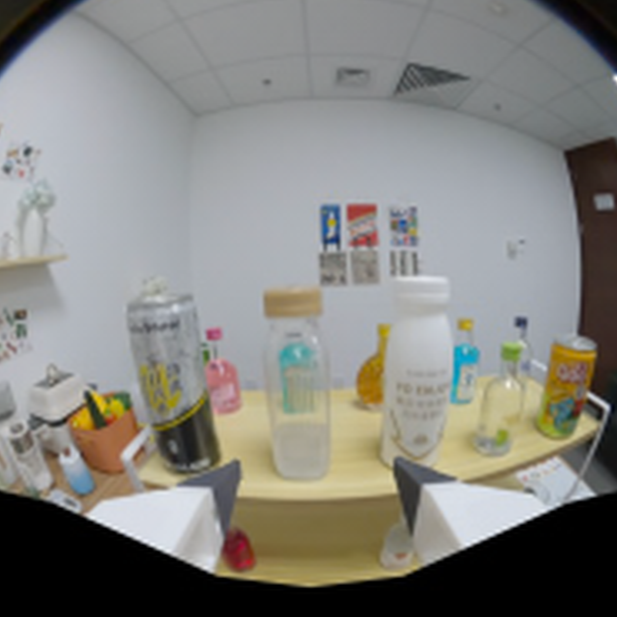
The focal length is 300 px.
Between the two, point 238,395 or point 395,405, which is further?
point 238,395

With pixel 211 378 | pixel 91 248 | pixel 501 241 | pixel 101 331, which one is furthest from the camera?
pixel 501 241

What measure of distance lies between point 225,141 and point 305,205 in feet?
2.696

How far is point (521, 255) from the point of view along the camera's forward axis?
6.207 ft

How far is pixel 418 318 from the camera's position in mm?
183

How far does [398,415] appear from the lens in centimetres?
19.2

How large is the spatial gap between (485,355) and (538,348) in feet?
2.137

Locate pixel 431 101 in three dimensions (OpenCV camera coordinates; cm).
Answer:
(96.3, -166.2, 169.7)

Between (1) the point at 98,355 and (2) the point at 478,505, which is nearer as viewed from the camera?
(2) the point at 478,505

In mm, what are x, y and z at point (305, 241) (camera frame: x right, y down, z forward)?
(-23, -459, 1965)

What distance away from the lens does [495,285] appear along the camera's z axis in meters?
1.940

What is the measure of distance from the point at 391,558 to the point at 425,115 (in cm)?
252.9

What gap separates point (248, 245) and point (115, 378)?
126.1 cm

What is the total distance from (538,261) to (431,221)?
3.623 ft

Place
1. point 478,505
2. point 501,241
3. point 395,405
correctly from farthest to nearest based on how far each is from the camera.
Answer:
point 501,241 → point 395,405 → point 478,505

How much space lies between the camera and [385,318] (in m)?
2.016

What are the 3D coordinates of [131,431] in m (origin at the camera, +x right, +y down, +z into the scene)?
(-0.488, 0.331, 0.639)

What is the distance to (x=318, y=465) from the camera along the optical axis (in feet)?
0.646

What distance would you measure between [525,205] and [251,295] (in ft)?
7.797

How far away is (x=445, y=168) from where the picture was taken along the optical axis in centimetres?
183.6

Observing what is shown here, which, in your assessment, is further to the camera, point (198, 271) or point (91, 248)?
point (198, 271)

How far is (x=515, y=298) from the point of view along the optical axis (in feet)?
6.385

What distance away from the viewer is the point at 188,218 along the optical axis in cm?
194.7
